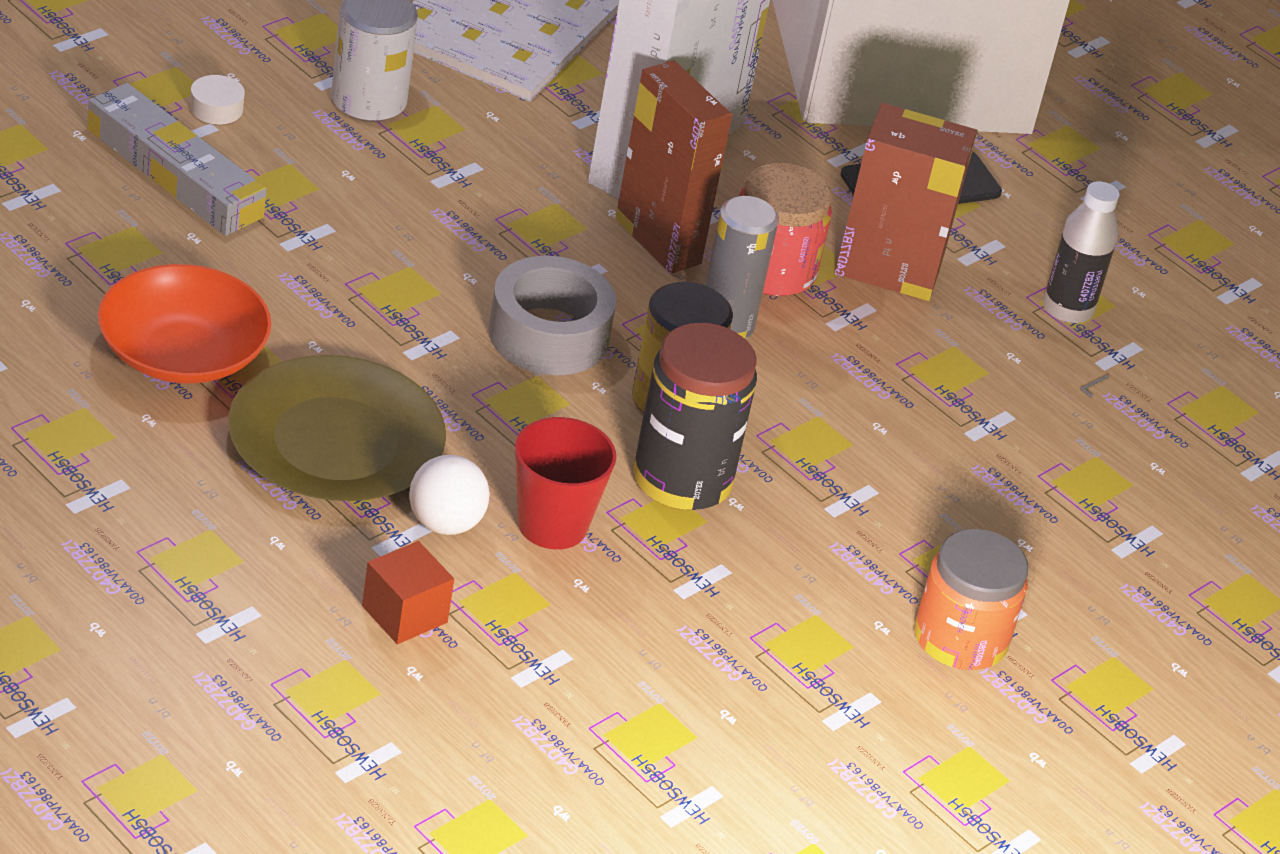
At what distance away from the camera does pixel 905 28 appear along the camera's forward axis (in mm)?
3198

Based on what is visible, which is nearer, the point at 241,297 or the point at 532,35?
the point at 241,297

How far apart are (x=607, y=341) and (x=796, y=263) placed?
0.20m

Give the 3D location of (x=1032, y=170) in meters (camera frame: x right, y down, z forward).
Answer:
(0.391, -0.256, 3.258)

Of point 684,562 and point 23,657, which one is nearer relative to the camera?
point 23,657

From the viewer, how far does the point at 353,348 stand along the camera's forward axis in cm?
290.3

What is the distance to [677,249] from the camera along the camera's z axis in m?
3.03

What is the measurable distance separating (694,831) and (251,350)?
62.5 centimetres

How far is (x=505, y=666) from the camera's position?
8.654 feet

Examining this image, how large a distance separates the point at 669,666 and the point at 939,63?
2.751 ft

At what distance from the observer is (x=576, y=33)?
3296mm

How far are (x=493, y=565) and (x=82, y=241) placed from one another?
20.89 inches

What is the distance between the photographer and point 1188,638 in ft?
9.13

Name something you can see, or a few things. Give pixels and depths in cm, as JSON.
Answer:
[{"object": "jar", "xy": [695, 416], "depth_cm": 273.1}]

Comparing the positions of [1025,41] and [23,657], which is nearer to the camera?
[23,657]

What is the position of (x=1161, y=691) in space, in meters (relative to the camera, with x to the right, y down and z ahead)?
(0.435, 0.221, 2.728)

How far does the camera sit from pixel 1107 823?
2606mm

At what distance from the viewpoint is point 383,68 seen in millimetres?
3112
